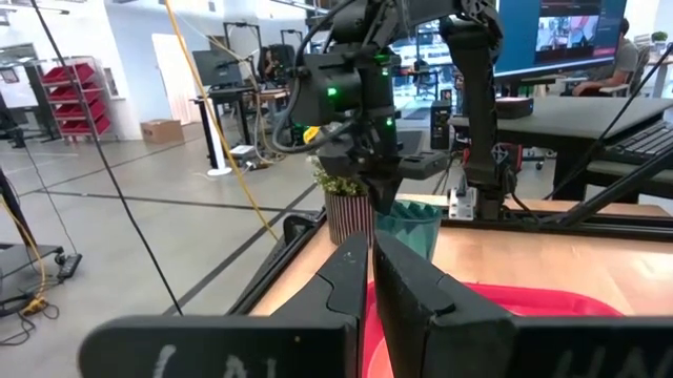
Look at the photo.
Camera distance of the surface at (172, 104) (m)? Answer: 6.14 metres
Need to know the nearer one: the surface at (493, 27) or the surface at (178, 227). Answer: The surface at (493, 27)
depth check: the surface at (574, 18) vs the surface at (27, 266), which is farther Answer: The surface at (27, 266)
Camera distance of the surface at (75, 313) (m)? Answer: 1.96 metres
